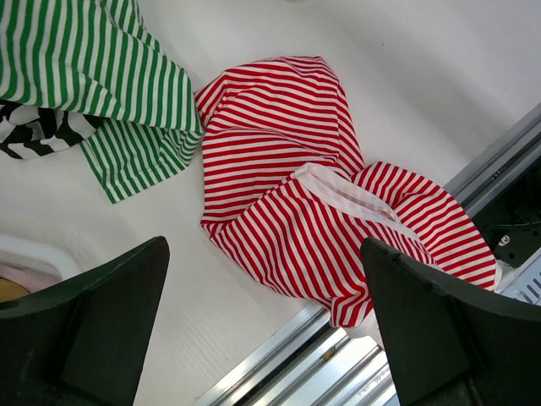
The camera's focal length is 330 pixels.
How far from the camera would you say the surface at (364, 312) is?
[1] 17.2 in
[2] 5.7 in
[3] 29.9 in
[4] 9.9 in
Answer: 4
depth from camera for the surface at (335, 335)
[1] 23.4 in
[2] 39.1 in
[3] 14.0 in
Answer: 3
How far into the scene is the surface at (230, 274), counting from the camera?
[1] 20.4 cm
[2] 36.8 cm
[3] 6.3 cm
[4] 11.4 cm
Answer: 2
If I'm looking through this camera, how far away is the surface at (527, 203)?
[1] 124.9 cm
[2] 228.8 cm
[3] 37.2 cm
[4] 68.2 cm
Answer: 3
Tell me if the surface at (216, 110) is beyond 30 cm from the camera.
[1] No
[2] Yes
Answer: 2
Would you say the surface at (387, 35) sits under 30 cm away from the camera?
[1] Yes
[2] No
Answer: 2
